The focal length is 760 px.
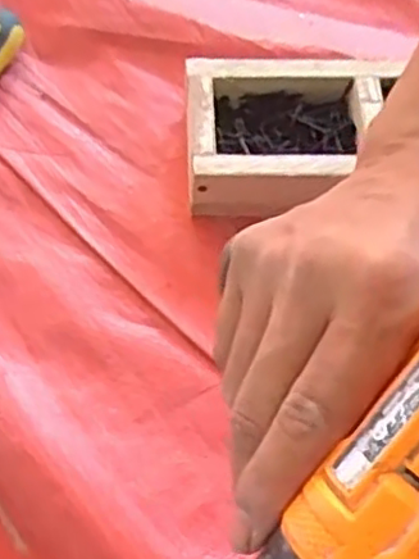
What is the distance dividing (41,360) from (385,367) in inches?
13.72

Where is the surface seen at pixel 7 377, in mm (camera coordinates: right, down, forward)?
(-143, 70, 525)

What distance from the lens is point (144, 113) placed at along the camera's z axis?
2.145 ft

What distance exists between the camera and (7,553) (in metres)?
0.497

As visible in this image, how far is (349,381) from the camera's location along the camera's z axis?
239mm

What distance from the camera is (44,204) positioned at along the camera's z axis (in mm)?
601

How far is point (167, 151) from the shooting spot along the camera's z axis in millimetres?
638

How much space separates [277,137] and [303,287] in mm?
369

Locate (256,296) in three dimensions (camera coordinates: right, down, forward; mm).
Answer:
(17, 7, 280)

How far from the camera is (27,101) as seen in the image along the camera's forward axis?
0.654 m

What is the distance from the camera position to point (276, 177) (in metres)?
0.576

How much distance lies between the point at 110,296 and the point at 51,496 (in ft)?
0.513

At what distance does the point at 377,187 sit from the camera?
289mm

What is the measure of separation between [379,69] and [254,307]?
0.401 metres

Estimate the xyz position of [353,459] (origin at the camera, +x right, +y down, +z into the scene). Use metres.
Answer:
(0.044, 0.055, 0.227)

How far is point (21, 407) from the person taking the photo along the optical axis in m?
0.510
